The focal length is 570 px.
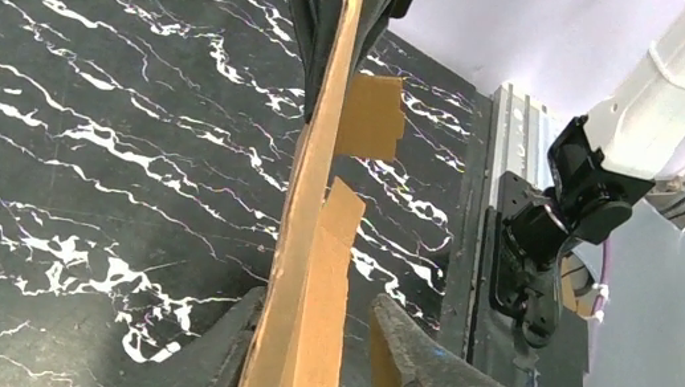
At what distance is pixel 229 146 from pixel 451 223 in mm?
230

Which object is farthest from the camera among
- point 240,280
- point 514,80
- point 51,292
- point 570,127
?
point 514,80

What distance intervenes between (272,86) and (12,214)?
0.28 meters

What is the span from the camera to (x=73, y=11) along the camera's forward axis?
0.49 meters

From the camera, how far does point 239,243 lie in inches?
16.93

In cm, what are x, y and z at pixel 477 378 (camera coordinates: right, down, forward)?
(2.1, 2.9, 8.7)

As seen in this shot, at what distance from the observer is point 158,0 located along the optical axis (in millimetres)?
561

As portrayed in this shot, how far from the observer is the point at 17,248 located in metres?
0.35

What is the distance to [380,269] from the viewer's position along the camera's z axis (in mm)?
485

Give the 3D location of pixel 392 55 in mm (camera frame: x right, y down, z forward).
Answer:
(61, -168, 717)

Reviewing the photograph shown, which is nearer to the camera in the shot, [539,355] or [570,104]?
[539,355]

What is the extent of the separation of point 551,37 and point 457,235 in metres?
0.34

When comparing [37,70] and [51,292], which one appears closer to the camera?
[51,292]

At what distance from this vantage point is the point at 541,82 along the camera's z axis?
2.602 feet

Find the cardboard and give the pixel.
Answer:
[321, 175]

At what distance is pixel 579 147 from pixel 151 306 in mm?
378

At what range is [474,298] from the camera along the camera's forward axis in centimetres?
52.2

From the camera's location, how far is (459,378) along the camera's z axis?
0.283 feet
